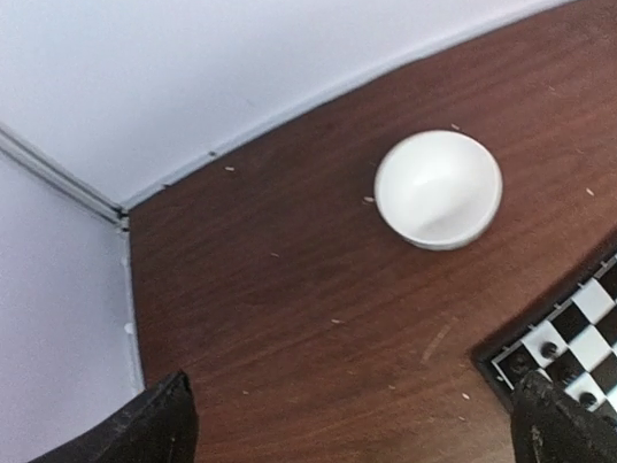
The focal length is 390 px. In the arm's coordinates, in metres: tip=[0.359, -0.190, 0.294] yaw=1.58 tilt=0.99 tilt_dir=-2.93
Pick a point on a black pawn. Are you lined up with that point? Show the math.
Black pawn: at (548, 350)
Spot straight below the gripper: (437, 401)
Gap right in the image ≈ 0.106 m
Gap up in the image ≈ 0.035 m
Image right, in the arm's axes = (cos(yaw), sin(yaw)) = (cos(1.58), sin(1.58)) = (-0.009, 1.000)
Image up, in the arm's axes = (-sin(yaw), cos(yaw)) = (-1.000, -0.009)
Move = gap right × image right + gap up × image up = 0.106 × (-0.009, 1.000) + 0.035 × (-1.000, -0.009) = (-0.036, 0.106) m
Target = tip + move = (0.359, -0.190) + (-0.036, 0.106) = (0.323, -0.084) m
Distance to move = √((-0.036)² + 0.106²) = 0.112 m
Lined up (within 0.02 m)? 0.112 ≥ 0.02, so no
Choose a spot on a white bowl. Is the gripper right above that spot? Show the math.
White bowl: at (438, 180)
Spot straight below the gripper: (437, 401)
Gap right in the image ≈ 0.019 m
Gap up in the image ≈ 0.223 m
Image right, in the arm's axes = (cos(yaw), sin(yaw)) = (cos(1.58), sin(1.58)) = (-0.009, 1.000)
Image up, in the arm's axes = (-sin(yaw), cos(yaw)) = (-1.000, -0.009)
Move = gap right × image right + gap up × image up = 0.019 × (-0.009, 1.000) + 0.223 × (-1.000, -0.009) = (-0.223, 0.017) m
Target = tip + move = (0.359, -0.190) + (-0.223, 0.017) = (0.136, -0.173) m
Distance to move = √((-0.223)² + 0.017²) = 0.224 m
Lined up (within 0.02 m)? 0.224 ≥ 0.02, so no
